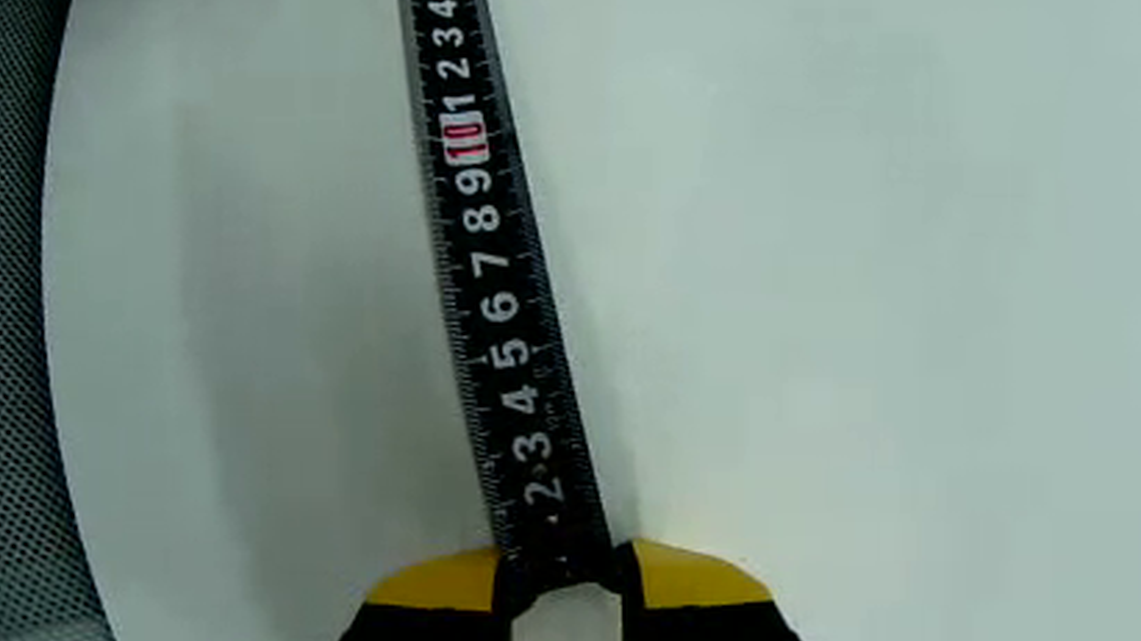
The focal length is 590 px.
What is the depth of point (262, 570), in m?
0.128
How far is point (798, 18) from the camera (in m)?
0.144
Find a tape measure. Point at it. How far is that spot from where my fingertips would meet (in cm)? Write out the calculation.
Where the fingertips would meet: pixel (594, 538), depth: about 12.5 cm
Tape measure: pixel (514, 375), depth: about 11.9 cm
Forward = object depth - fingertip depth = 11.9 - 12.5 = -0.6 cm
Right of the fingertips: about -1.7 cm
Down from the fingertips: about -4.0 cm
Total distance = sqrt(forward^2 + right^2 + down^2) = sqrt((-0.6)^2 + (-1.7)^2 + (-4.0)^2) = 4.4 cm
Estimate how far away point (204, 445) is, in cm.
13.5
